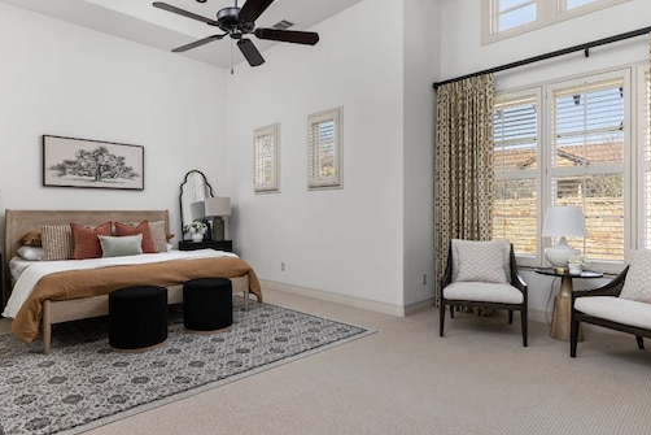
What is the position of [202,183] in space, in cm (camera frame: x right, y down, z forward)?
(-200, -55, 676)

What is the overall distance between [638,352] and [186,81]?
21.2ft

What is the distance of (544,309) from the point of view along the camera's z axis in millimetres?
4528

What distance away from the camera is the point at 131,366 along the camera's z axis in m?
3.06

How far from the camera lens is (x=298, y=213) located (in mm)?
5968

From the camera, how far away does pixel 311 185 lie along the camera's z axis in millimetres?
5722

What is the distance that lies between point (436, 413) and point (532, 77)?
364 cm

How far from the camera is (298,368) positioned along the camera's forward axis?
317cm

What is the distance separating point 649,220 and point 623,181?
0.40 metres

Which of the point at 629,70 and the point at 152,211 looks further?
the point at 152,211

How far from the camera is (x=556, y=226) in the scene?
3.88 metres

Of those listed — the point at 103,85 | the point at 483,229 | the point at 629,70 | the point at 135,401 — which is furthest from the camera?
the point at 103,85

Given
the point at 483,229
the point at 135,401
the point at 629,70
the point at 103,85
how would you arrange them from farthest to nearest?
the point at 103,85 → the point at 483,229 → the point at 629,70 → the point at 135,401

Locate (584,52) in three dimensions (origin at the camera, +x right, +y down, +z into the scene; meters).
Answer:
(2.44, -1.56, 4.14)

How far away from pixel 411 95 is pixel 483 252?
1911 millimetres

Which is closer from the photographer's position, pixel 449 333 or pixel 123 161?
pixel 449 333

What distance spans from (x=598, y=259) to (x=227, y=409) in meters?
3.65

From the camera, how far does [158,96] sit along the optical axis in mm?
6227

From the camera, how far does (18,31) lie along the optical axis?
4.92 meters

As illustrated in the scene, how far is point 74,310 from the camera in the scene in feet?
11.3

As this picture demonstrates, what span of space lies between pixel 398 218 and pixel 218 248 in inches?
115

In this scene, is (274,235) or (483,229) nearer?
(483,229)

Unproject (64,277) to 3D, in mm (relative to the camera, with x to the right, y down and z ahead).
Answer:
(-2177, 496, 3405)
